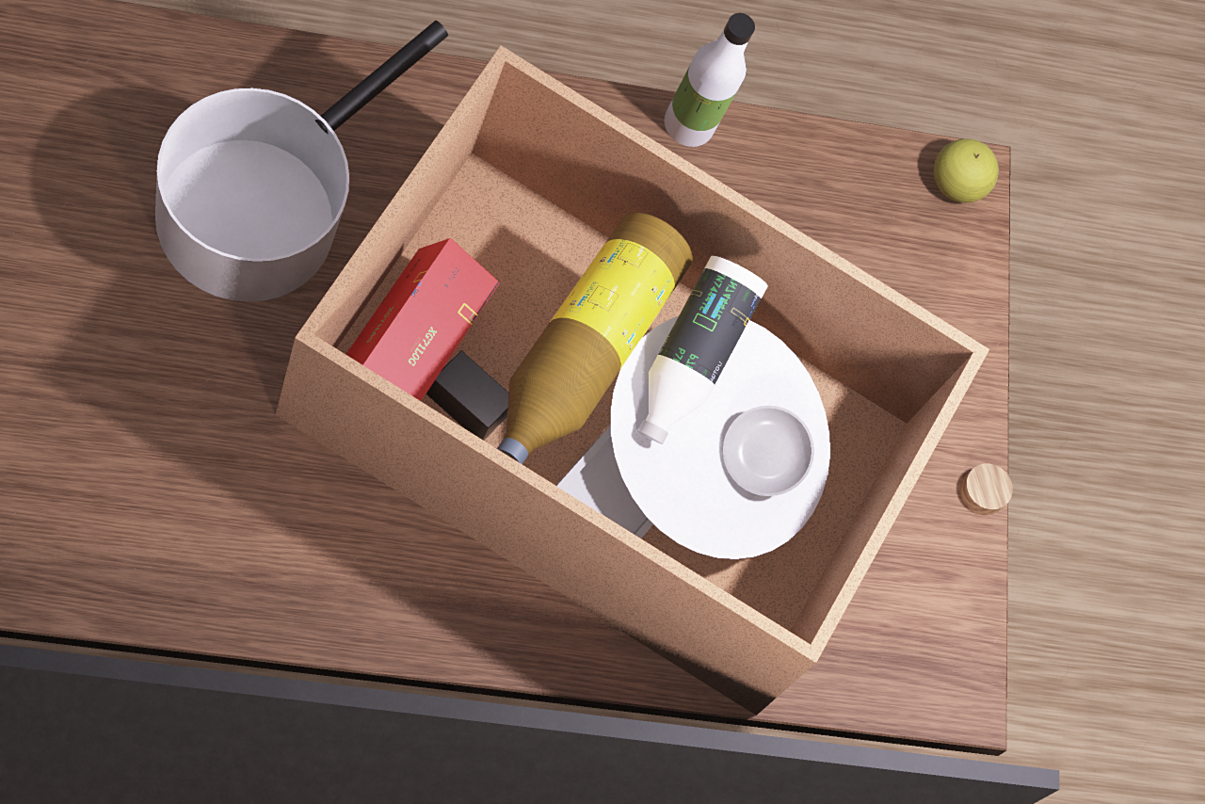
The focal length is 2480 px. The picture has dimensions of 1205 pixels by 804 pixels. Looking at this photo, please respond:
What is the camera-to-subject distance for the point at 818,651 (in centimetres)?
242.2

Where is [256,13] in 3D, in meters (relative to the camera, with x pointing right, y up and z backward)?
(-0.500, 0.561, -3.582)

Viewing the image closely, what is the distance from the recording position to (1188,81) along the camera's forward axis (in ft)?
12.74

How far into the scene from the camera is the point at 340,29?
3601mm

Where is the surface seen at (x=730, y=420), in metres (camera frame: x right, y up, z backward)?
(0.136, -0.020, -2.640)

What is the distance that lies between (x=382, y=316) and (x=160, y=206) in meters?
0.26

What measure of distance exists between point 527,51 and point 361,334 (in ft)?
3.68

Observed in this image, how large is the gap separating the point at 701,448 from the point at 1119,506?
117.6cm

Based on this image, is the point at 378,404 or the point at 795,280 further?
the point at 795,280

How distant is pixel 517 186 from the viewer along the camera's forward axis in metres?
2.78

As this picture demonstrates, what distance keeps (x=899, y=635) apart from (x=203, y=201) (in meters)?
0.89

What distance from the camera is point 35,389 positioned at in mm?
2579

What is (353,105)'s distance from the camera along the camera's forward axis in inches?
103.86

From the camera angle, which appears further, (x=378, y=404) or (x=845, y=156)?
(x=845, y=156)

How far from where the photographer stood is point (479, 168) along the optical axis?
2.77 m

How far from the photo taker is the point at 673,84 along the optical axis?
368.6cm

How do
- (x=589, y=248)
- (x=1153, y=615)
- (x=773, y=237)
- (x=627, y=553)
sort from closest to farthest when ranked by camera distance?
(x=627, y=553) < (x=773, y=237) < (x=589, y=248) < (x=1153, y=615)
